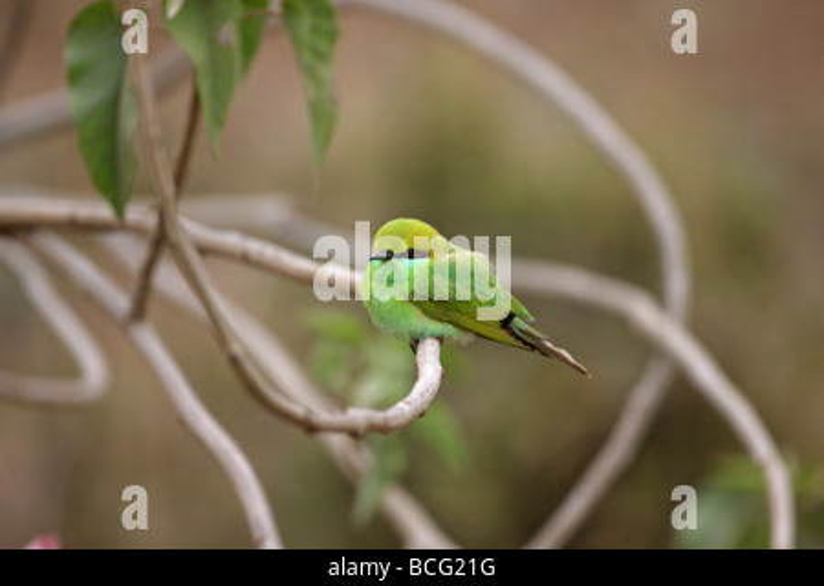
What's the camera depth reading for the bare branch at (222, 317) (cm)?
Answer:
The camera is 80 centimeters from the bare branch at (222, 317).
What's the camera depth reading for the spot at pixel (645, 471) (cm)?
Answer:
The camera is 151 centimeters from the spot at pixel (645, 471).
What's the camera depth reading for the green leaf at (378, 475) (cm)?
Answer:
The camera is 107 centimeters from the green leaf at (378, 475).
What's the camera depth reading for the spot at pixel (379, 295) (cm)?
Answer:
The camera is 72 centimeters from the spot at pixel (379, 295).
